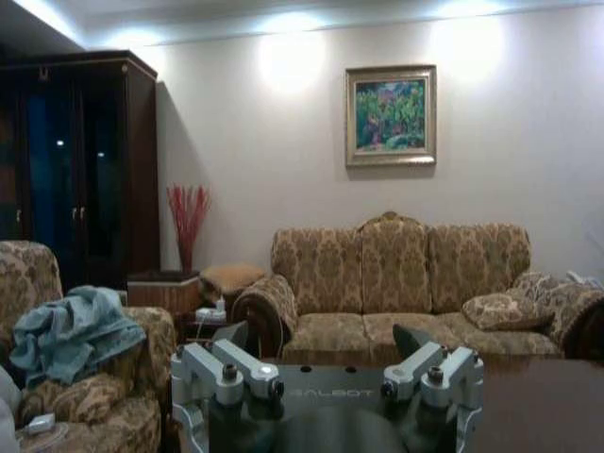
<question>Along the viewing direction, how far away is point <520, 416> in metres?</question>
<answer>1.02 meters</answer>
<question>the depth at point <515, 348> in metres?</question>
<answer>1.76 meters</answer>
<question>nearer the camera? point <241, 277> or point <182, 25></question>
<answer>point <241, 277></answer>
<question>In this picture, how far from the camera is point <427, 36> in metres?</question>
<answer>2.72 meters</answer>
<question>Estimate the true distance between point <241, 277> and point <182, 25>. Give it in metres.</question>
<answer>1.95 meters</answer>
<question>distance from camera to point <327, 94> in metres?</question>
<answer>2.81 meters</answer>
